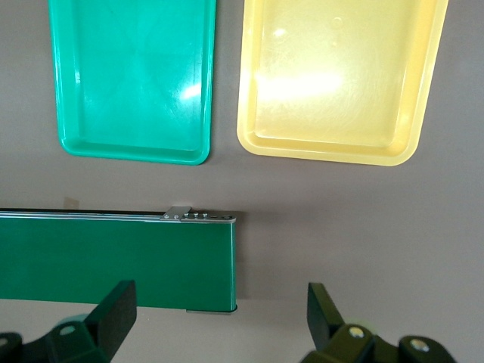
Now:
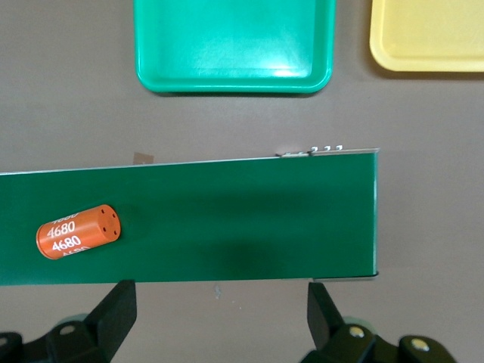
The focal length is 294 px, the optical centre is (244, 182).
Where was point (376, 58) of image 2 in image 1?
[242, 144]
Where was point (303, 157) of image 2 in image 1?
[175, 222]
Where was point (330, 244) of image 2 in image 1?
[198, 286]
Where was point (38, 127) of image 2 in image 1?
out of view
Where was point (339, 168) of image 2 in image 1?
[203, 232]
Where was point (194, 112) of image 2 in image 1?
[109, 170]
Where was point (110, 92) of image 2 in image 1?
[43, 150]
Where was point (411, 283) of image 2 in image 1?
[280, 311]
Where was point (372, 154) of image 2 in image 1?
[228, 224]
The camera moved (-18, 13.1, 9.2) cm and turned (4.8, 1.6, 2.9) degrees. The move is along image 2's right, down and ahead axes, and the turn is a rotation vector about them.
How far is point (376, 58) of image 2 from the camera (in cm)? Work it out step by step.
In image 1: (242, 144)
Lens distortion: small
Corrected for the turn = (242, 144) rotated by (-4.8, -1.6, -2.9) degrees = (233, 169)
Disparity in x = 233 - 376 = -143 px
Pixels from centre = 233 - 244 = -11 px
Depth = (focal length * move right - pixels from centre * move ahead) / disparity = (294 * (-18) - (-11) * 9.2) / (-143) = (-5292 - (-101.2)) / (-143) = -5190.8 / (-143) = 36.3 cm
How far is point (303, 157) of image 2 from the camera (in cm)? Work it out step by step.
In image 1: (175, 222)
Lens distortion: small
Corrected for the turn = (175, 222) rotated by (-4.8, -1.6, -2.9) degrees = (168, 252)
Disparity in x = 168 - 303 = -135 px
Pixels from centre = 168 - 244 = -76 px
Depth = (focal length * move right - pixels from centre * move ahead) / disparity = (294 * (-18) - (-76) * 9.2) / (-135) = (-5292 - (-699.2)) / (-135) = -4592.8 / (-135) = 34.0 cm
